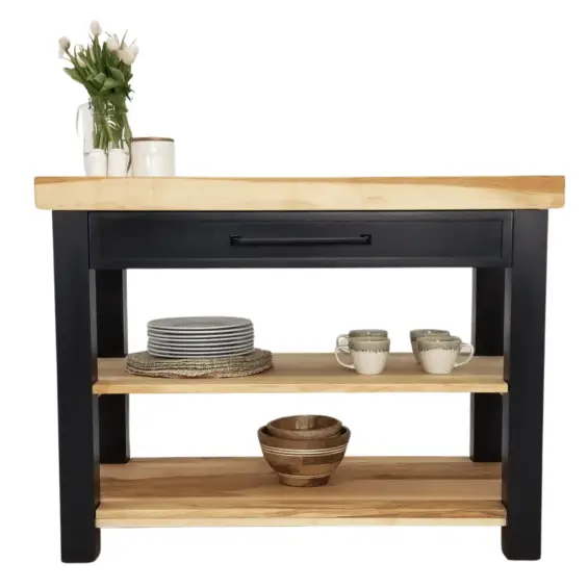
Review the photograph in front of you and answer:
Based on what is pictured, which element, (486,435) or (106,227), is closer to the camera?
(106,227)

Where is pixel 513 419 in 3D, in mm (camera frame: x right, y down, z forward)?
(689, 395, 2866)

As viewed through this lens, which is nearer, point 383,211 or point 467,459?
point 383,211

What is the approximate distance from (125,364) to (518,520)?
1433 millimetres

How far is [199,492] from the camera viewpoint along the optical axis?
3088 millimetres

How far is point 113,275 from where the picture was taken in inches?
134

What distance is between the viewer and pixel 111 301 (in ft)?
11.2

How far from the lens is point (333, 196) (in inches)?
110

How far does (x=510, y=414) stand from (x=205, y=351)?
1.03 metres

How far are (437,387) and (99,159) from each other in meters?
1.30

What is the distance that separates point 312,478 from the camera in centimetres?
313

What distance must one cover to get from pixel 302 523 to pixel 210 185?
1102 mm

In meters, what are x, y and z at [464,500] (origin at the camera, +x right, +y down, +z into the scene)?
(0.56, 0.68, 3.01)

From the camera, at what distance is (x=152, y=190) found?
278 centimetres

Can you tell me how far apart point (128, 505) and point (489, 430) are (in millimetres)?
1404

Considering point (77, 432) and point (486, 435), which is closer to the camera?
point (77, 432)

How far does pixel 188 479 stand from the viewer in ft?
10.7

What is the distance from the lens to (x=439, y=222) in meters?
2.83

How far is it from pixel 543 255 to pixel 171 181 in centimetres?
117

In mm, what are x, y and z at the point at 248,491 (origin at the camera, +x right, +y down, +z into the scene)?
(-155, 668, 3093)

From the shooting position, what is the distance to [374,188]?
9.13 ft
